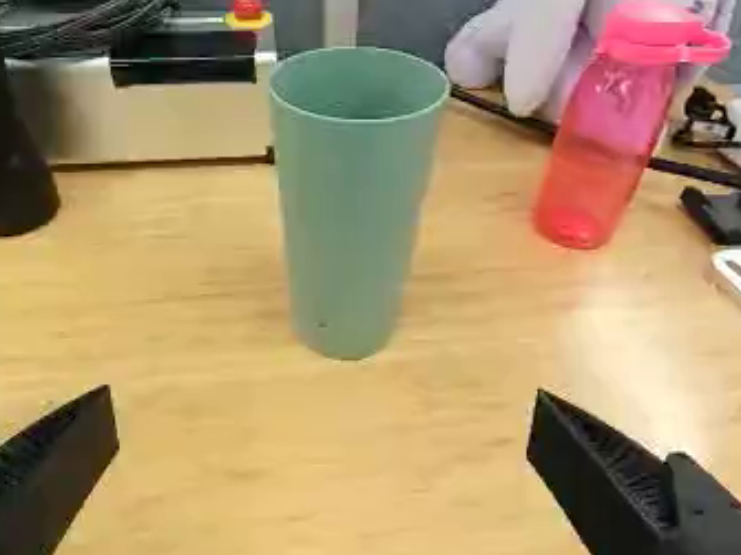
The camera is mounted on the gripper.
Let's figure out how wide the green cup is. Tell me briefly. About 2.9 in across.
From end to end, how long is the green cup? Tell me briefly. Maybe 7.3 in.
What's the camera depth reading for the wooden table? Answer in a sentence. That's 10.1 in.
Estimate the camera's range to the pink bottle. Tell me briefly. Somewhere near 14.4 in.
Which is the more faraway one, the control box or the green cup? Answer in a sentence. I'd go with the control box.
